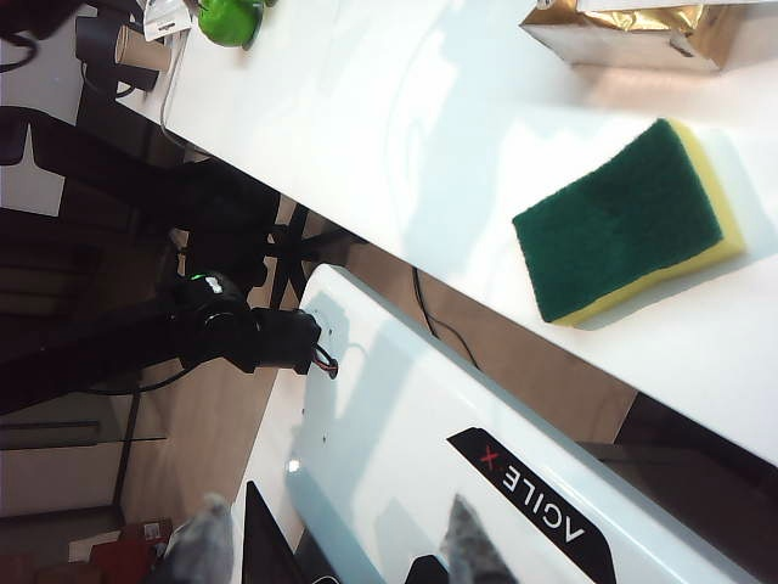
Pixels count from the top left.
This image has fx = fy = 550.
How much more must the gripper move forward for its fingers to be level with the sponge at 647,219?
Answer:
Approx. 0.194 metres.
How much more must the gripper move forward for its fingers to be level with the gold tissue pack at 682,37?
Answer:
Approx. 0.215 metres.
Would lining up on the sponge at 647,219 mean heading right? (yes/no)
Answer:
Yes
If I wanted my jaws lined up with the gold tissue pack at 682,37, how far would I slide sideways?
Answer:
Probably 0.134 metres to the right.
